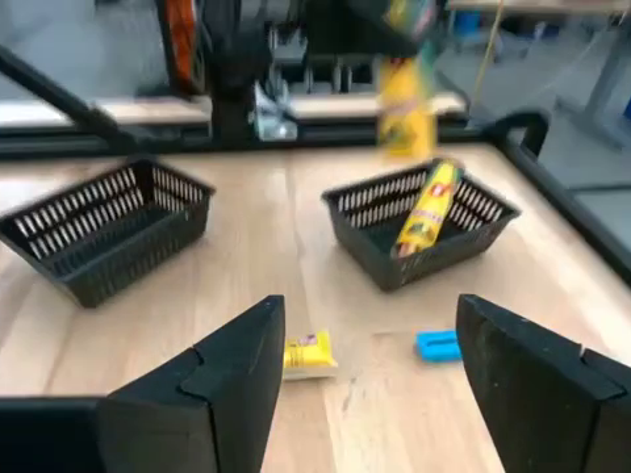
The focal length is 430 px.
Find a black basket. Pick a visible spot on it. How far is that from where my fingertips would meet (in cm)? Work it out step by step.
Where the fingertips would meet: pixel (371, 312), depth ≈ 10.9 cm
Black basket: pixel (95, 235), depth ≈ 41.4 cm
Forward = object depth − fingertip depth = 41.4 − 10.9 = 30.5 cm
Right of the fingertips ≈ -23.9 cm
Down from the fingertips ≈ -2.2 cm
Straight-line distance = √(forward² + right² + down²) = √(30.5² + (-23.9)² + (-2.2)²) = 38.8 cm
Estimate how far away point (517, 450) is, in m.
0.080
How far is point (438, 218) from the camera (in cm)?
39.8
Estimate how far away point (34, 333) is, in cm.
33.1
